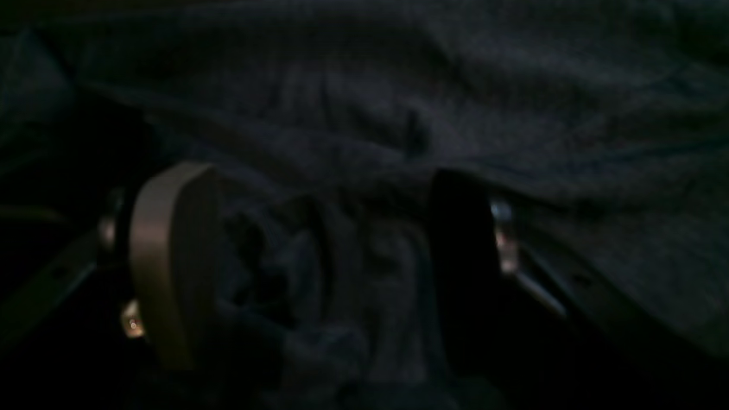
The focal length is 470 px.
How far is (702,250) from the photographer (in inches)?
6.59

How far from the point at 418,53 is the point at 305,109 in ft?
0.166

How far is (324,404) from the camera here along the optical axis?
0.589 feet

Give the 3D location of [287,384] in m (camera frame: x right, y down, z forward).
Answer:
(-0.030, 0.070, 0.179)

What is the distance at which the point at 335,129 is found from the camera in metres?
0.198

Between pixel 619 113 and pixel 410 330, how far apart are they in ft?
0.353

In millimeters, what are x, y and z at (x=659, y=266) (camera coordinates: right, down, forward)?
(100, 21, 169)

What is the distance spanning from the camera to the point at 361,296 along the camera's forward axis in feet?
0.612

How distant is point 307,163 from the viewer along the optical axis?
0.638 ft

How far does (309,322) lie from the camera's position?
187 mm

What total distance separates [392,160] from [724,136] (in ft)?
0.363

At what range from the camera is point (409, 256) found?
0.185 m

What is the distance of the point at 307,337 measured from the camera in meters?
0.186

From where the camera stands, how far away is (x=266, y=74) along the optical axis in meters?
0.208

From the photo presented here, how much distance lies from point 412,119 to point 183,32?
0.115m

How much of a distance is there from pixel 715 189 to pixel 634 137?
3.0cm

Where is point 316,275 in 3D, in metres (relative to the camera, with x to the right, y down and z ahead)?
(-0.020, 0.029, 0.190)

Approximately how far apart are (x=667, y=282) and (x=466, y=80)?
100 mm
